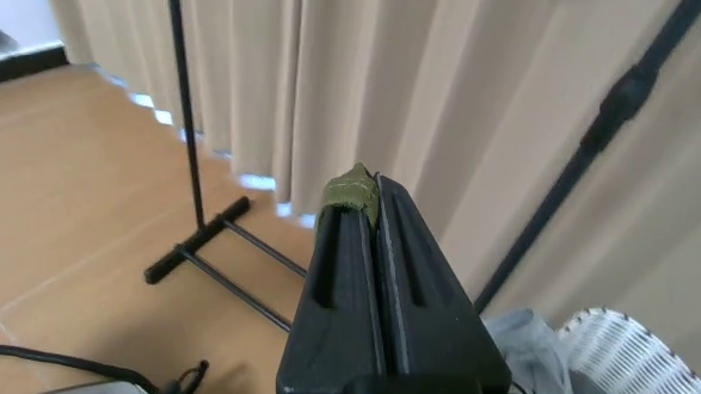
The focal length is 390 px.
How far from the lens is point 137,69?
1.278m

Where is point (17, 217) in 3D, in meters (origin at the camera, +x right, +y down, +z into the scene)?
(-0.949, 0.059, 1.072)

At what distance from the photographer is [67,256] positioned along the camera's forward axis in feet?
3.319

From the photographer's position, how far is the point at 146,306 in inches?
37.04

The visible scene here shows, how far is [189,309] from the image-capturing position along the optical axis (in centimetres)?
94.5

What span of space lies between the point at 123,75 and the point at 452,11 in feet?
3.717

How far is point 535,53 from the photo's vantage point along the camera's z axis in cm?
63.7

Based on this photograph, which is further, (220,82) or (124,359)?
(220,82)

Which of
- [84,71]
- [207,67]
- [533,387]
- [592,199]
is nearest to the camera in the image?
[533,387]

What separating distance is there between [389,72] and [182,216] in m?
0.746

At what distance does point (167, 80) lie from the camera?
1.191 meters

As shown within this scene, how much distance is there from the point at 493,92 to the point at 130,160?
113.4cm

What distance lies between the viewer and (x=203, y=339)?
90.1cm

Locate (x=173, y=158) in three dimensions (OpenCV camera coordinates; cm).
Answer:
(-59.5, -13.0, 129.6)

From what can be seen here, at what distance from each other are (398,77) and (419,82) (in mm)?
51

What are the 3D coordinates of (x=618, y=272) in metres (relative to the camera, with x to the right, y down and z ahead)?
(0.533, 0.152, 0.784)

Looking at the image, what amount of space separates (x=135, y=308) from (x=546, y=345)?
2.945 feet

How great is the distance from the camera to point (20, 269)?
971 mm

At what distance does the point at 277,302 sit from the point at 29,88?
134.9cm

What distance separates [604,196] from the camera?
0.719 m

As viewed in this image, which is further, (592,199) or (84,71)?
(84,71)

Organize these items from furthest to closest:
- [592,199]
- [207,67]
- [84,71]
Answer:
[84,71]
[207,67]
[592,199]

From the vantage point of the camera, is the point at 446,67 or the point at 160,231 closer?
the point at 446,67
